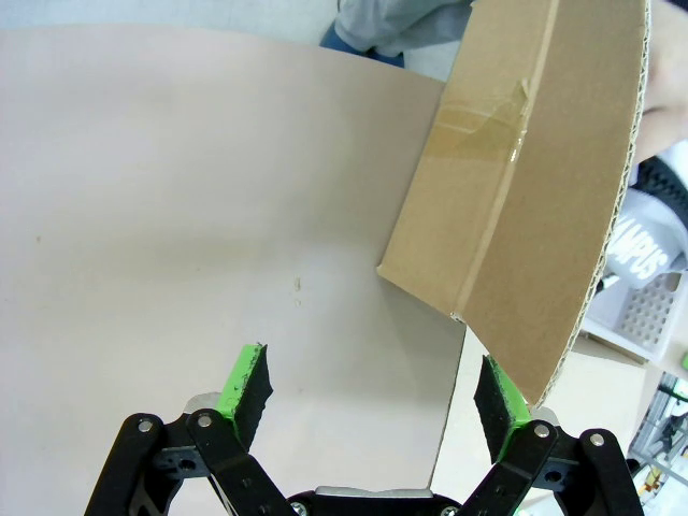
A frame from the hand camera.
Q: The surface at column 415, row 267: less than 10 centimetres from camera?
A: no
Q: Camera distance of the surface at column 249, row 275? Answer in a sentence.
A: The range from the camera to the surface at column 249, row 275 is 26.7 centimetres.
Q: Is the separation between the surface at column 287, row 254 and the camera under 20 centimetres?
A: no
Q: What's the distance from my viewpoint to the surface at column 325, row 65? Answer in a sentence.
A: The camera's distance to the surface at column 325, row 65 comes out to 24.7 centimetres.
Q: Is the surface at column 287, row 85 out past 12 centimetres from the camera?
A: yes
